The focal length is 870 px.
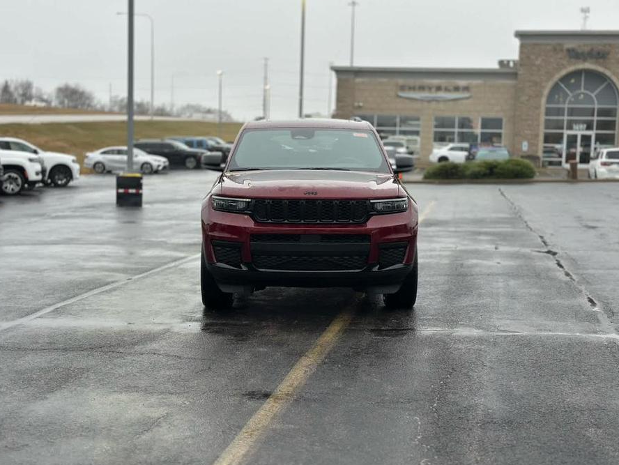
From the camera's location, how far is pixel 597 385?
18.9 feet

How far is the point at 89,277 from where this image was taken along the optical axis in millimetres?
10486

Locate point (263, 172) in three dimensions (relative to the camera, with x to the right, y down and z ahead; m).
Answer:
(-0.45, -0.58, 8.35)

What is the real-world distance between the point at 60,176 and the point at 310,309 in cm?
2482

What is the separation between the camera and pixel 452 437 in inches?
185

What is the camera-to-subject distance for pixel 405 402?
210 inches

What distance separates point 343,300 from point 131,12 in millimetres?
16533

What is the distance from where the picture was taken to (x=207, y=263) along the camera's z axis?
7707mm

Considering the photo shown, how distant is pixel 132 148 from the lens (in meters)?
24.0

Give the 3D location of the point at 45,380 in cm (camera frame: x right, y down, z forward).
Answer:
(-175, 99, 577)

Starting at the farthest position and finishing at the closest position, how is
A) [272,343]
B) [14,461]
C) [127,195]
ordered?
[127,195]
[272,343]
[14,461]

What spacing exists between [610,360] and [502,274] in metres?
4.43

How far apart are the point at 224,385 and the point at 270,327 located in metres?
1.88

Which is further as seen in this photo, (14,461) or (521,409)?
(521,409)

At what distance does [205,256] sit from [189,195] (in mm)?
19938

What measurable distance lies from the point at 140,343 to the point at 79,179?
32.1 metres

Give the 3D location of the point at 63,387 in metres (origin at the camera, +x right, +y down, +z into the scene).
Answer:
(-1.59, 1.00, 5.59)

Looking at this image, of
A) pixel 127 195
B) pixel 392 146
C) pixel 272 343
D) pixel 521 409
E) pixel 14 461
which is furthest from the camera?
pixel 392 146

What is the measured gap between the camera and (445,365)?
6254 mm

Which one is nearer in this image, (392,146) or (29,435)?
(29,435)

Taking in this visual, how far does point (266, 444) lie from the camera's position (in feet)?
14.9

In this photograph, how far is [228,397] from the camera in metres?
5.41

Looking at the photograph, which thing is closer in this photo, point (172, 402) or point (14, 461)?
point (14, 461)
